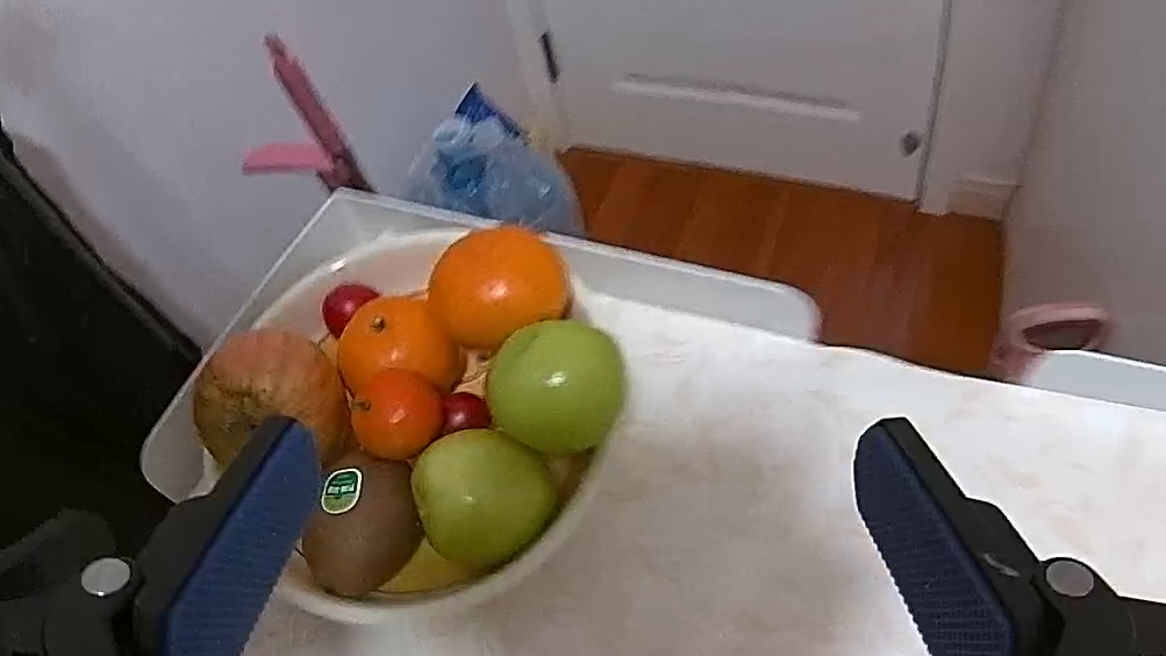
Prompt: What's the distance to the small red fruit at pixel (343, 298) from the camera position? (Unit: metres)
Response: 0.341 metres

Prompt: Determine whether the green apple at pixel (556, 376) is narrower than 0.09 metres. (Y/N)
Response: Y

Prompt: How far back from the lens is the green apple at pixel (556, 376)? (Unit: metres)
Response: 0.250 metres

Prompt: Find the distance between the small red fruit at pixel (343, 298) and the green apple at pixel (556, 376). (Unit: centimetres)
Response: 14.4 centimetres

